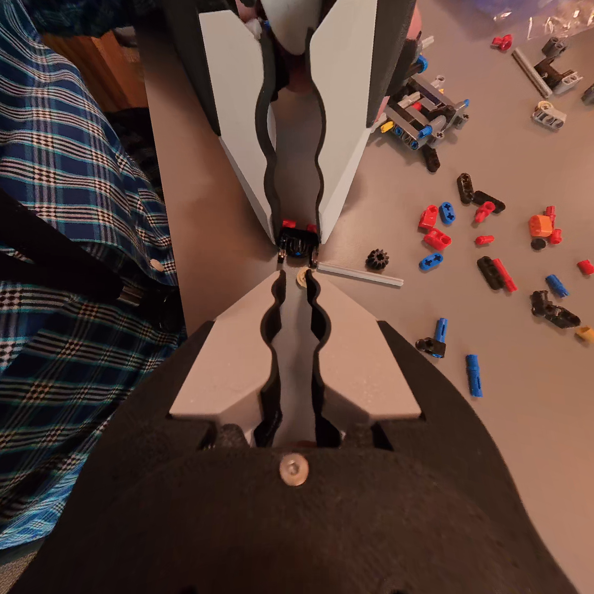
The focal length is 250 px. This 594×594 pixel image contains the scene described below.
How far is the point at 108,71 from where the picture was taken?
1.510 ft

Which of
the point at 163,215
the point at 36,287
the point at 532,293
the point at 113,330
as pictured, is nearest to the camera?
the point at 36,287

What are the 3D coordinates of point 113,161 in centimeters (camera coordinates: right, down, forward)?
(-10.8, -8.0, 14.7)

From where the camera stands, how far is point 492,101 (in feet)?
0.689

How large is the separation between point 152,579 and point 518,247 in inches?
9.33

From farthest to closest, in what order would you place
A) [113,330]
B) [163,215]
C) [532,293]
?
[163,215] > [532,293] > [113,330]

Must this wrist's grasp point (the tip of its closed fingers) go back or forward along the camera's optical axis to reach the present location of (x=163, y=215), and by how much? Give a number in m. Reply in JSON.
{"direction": "forward", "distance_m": 0.046}

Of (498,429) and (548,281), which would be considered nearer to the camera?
(498,429)

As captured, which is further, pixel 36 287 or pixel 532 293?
pixel 532 293

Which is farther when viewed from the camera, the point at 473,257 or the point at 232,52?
the point at 473,257

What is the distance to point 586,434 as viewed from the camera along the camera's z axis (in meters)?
0.145

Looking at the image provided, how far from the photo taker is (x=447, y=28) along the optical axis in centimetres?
23.1

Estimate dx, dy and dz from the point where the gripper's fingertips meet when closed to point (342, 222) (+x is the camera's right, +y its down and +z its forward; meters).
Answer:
(0.031, -0.037, 0.021)

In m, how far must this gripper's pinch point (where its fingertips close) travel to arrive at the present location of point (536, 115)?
0.242

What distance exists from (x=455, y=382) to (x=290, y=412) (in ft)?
0.328

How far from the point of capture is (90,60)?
1.436ft

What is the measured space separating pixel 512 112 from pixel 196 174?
0.857 feet

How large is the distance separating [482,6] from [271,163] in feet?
0.990

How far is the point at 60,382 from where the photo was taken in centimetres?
11.8

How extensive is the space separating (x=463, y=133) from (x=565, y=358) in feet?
0.585

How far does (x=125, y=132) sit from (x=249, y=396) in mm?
342

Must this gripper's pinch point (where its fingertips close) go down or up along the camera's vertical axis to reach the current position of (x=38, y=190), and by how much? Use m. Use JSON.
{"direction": "up", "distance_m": 0.034}

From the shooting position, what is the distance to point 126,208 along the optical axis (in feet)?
0.487

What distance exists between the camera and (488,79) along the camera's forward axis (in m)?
0.216

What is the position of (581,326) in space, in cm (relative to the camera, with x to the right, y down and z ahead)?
(18.5, 1.9, 16.2)

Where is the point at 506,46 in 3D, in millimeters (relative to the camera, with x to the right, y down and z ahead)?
(188, -224, 223)

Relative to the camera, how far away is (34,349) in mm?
106
